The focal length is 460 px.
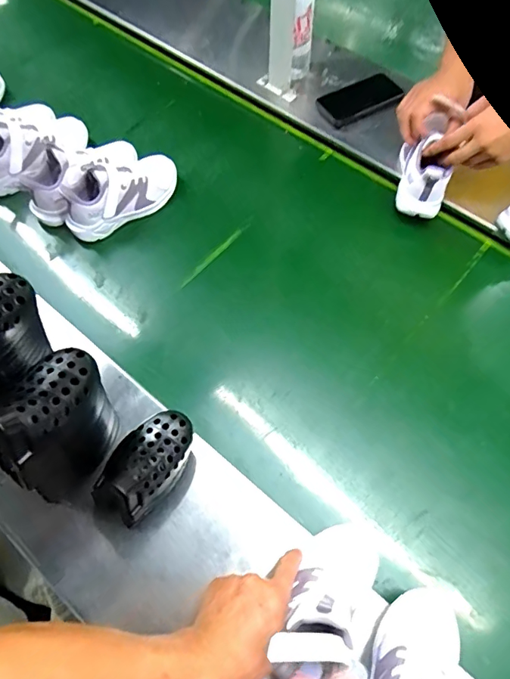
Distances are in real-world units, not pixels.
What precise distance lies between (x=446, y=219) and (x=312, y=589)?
61.8 cm

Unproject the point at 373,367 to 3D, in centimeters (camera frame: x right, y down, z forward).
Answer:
(17.3, 4.0, 66.4)

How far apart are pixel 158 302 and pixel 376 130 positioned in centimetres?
53.3

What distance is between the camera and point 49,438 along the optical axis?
16.69 inches

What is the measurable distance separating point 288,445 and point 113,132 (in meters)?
0.678

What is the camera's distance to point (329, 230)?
2.506 ft

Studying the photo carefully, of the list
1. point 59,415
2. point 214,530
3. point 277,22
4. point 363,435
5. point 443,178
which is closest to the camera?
point 59,415

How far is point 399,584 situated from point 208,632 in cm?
25.9

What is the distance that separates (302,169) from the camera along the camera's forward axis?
83.8 centimetres

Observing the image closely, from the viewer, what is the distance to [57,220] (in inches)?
30.57

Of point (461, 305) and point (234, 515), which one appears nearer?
point (461, 305)

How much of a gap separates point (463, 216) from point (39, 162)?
0.745 meters

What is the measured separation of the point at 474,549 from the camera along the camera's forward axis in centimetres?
56.4

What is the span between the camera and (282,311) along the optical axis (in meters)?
0.709

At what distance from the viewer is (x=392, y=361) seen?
0.669m

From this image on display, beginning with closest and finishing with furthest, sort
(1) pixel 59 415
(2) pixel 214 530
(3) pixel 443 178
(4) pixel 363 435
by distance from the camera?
(1) pixel 59 415, (2) pixel 214 530, (4) pixel 363 435, (3) pixel 443 178

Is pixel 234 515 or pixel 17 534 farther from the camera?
pixel 234 515

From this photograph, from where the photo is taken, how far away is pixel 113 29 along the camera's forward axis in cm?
98.1

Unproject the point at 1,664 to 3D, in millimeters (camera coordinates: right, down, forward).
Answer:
(-155, 199, 278)

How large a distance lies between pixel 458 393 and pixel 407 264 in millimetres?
224

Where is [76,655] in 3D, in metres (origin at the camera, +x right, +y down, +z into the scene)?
(-0.121, 0.215, 0.310)

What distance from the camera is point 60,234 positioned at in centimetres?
79.4

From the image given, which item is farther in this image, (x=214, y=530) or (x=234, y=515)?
(x=234, y=515)
